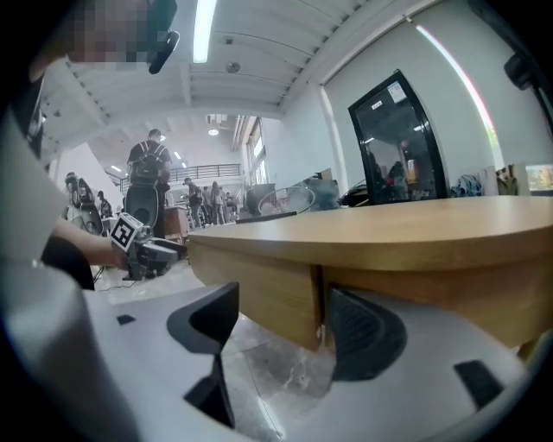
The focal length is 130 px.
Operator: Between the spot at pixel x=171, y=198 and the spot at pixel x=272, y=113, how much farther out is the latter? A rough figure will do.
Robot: 72 cm.
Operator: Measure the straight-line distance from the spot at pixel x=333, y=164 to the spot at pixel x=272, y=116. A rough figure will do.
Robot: 206 cm.
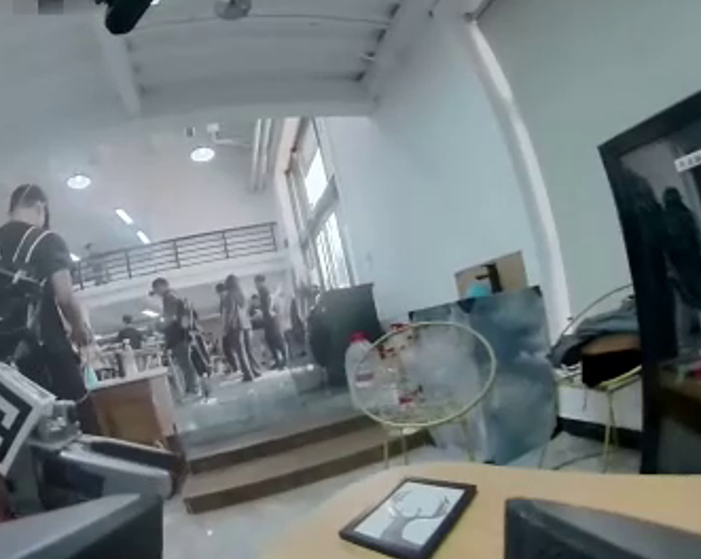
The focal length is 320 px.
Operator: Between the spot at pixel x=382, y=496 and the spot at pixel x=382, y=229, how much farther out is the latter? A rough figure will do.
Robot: 270 cm.
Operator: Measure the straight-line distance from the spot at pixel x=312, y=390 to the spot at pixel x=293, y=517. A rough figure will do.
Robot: 156 cm.
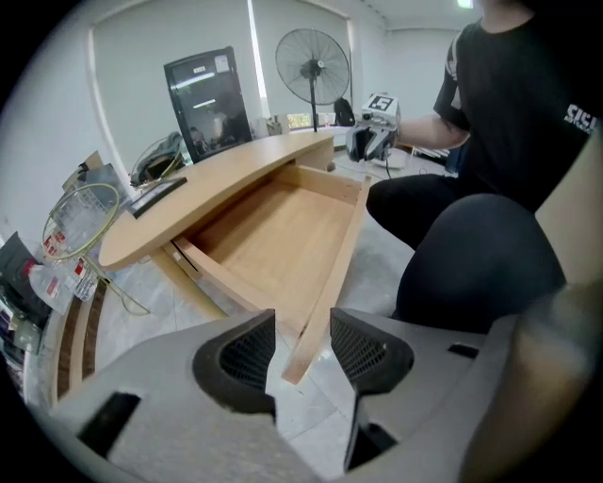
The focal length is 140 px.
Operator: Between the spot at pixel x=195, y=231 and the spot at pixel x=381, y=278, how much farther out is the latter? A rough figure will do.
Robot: 29 cm.
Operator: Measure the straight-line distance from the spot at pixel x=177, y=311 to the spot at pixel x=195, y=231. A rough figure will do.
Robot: 57 cm.
